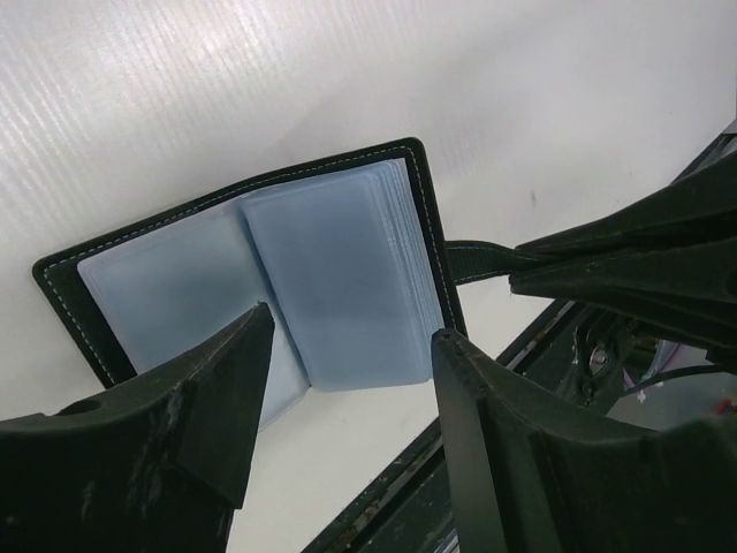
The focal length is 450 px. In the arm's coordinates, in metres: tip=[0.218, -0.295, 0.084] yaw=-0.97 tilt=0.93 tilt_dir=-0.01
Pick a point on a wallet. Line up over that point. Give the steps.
Wallet: at (334, 241)
Spot straight below the gripper: (279, 310)
Gap right in the image ≈ 0.012 m
Gap up in the image ≈ 0.030 m
Image right, in the arm's axes = (cos(yaw), sin(yaw)) = (cos(-0.97), sin(-0.97)) = (0.565, -0.825)
Image up, in the arm's axes = (-sin(yaw), cos(yaw)) = (0.825, 0.565)
Move = gap right · image right + gap up · image up = 0.012 · (0.565, -0.825) + 0.030 · (0.825, 0.565) = (0.032, 0.007) m
New position = tip + move = (0.218, -0.295) + (0.032, 0.007) = (0.250, -0.288) m
Distance to move = √(0.032² + 0.007²) = 0.033 m
Lined up before the move (within 0.02 m)? 0.033 ≥ 0.02, so no
